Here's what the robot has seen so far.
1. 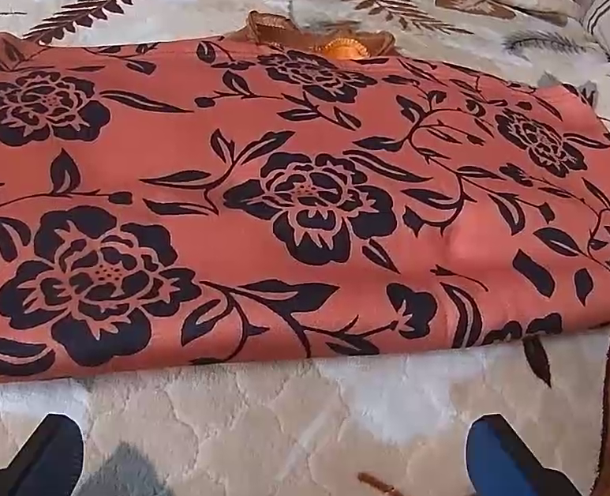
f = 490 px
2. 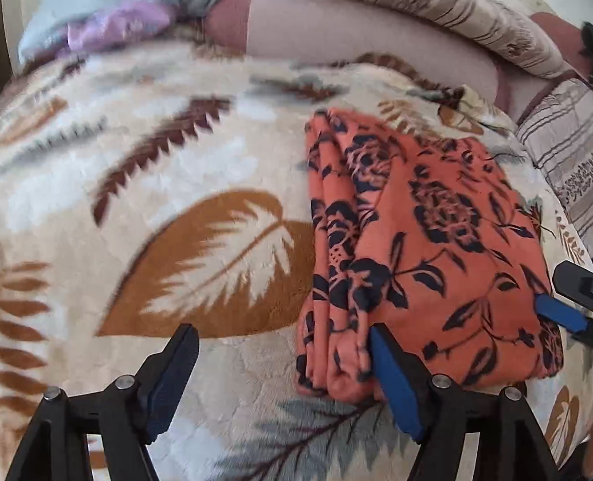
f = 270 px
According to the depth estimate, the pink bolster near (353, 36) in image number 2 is 0.412m from the camera.
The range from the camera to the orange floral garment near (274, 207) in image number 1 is 0.204m.
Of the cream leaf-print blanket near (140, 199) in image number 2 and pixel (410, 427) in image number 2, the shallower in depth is pixel (410, 427) in image number 2.
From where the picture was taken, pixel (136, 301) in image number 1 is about 0.159m away.
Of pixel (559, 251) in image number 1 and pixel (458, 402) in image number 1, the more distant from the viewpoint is pixel (559, 251) in image number 1.
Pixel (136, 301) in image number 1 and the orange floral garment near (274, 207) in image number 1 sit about 0.073m from each other.
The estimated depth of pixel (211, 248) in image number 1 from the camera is 0.184m.
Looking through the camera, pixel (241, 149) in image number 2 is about 0.239m away.
